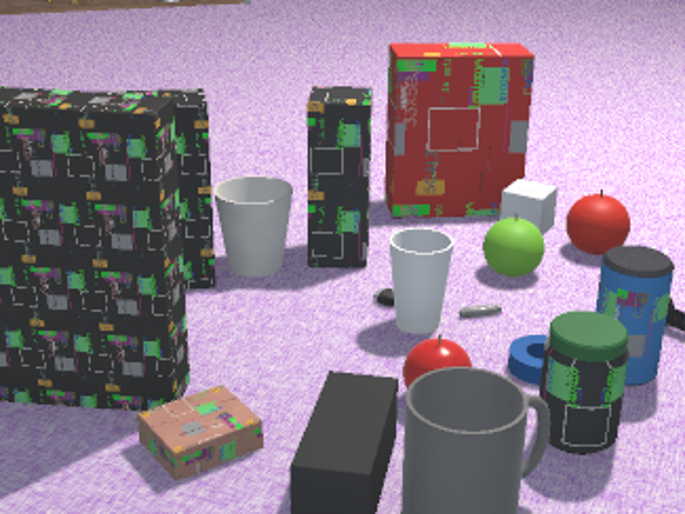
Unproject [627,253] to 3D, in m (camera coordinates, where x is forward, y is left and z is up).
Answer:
(0.926, -0.267, 0.003)

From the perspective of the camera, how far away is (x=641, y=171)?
1.493 meters

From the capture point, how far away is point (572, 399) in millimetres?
819

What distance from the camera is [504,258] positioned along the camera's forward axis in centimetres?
112.5

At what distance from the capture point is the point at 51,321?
877mm

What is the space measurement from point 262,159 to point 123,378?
68.1 cm

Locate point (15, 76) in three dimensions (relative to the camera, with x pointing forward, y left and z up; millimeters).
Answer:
(1917, 608, 337)

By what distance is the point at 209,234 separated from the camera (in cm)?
109.9

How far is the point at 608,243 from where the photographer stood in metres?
1.181

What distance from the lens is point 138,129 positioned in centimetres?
79.2

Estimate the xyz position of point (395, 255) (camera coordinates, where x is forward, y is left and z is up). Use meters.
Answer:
(1.004, -0.053, 0.001)

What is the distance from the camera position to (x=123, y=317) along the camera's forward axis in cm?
86.5

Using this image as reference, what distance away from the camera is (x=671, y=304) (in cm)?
104.5
